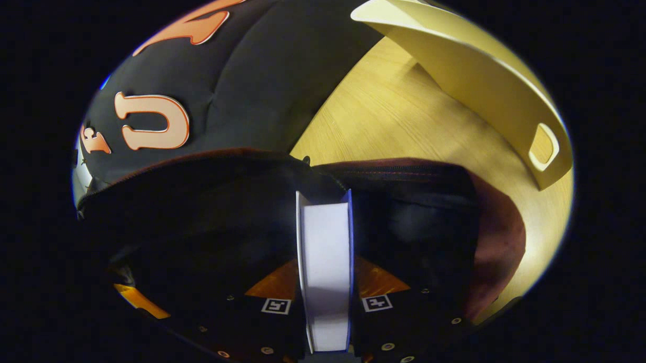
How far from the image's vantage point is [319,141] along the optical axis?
18.14 inches

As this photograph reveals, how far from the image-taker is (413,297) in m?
0.057

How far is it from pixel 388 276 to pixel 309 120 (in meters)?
0.517

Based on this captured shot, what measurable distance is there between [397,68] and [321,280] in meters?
0.418

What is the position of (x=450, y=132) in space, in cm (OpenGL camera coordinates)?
(18.3, 7.9, -18.2)

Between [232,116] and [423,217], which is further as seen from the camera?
[232,116]

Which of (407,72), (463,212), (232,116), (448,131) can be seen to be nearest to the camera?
(463,212)

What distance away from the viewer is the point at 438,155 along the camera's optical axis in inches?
7.83

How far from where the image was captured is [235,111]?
14.65 inches

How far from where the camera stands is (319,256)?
100mm

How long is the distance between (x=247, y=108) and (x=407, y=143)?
39.2 centimetres

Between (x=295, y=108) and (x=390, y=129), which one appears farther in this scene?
(x=295, y=108)

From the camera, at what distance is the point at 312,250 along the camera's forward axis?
0.336 feet

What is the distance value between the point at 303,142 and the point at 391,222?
42.4cm

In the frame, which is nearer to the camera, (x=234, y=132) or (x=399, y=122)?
(x=399, y=122)

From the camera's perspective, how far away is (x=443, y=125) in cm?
19.2

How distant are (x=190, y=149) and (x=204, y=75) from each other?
29.0 centimetres

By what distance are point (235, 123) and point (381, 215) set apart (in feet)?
1.477

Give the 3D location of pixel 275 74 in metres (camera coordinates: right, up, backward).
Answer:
(-0.112, 0.289, -0.318)

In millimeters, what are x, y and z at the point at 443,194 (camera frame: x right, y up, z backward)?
(133, -16, -152)

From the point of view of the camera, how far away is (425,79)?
0.205 meters

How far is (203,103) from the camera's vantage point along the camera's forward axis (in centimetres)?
30.5

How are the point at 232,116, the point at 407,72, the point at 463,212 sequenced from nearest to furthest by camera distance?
the point at 463,212, the point at 407,72, the point at 232,116
